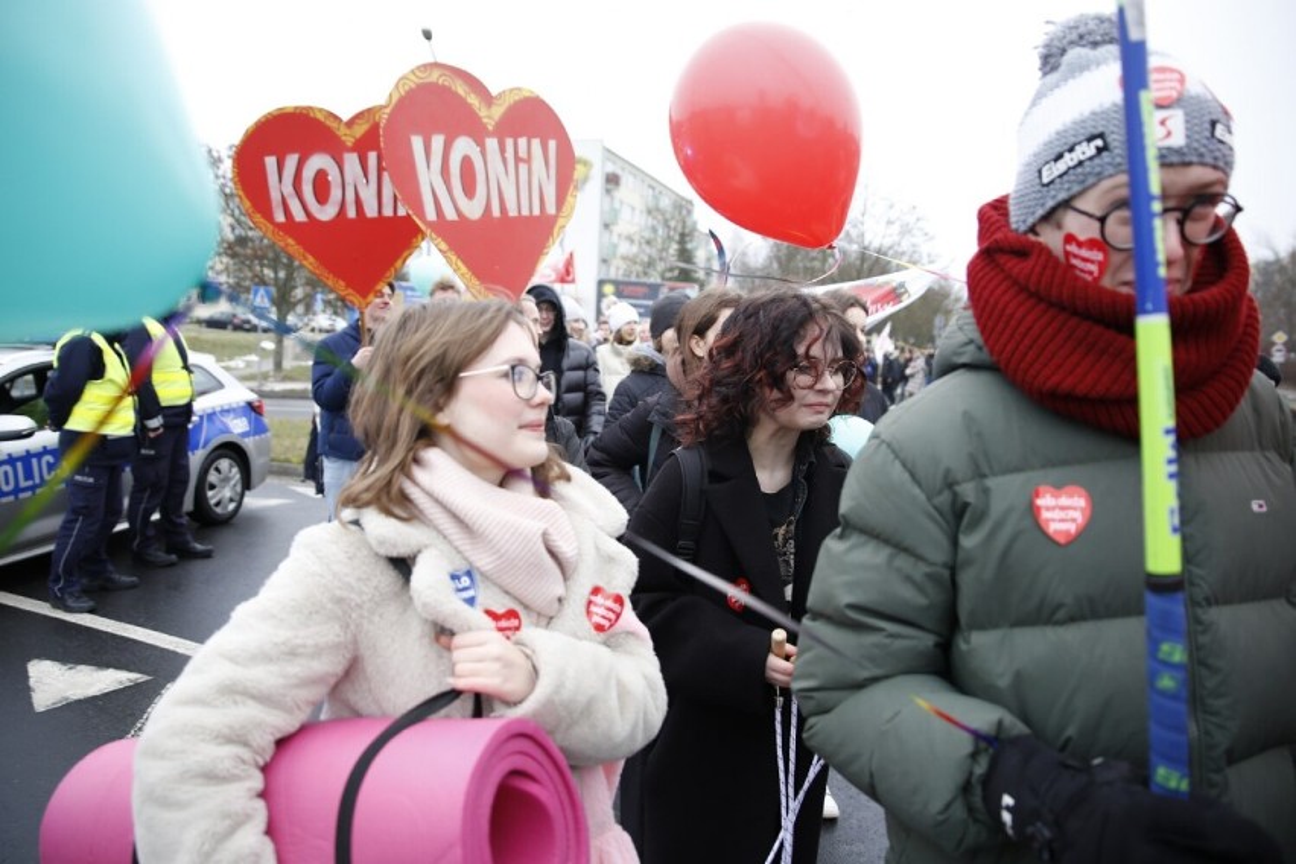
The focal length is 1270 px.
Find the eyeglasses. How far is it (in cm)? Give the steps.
Location: (1190, 221)
Edges: (1064, 206), (1242, 210)
Span in pixels = √((1242 - 1064)² + (210 - 206)²) = 178 px
True span ≈ 14.5 cm
Depth = focal length × true span / span in pixels = 1270 × 14.5 / 178 = 103.5 cm
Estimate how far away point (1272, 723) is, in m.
1.047
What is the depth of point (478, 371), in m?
1.248
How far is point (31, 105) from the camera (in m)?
0.915
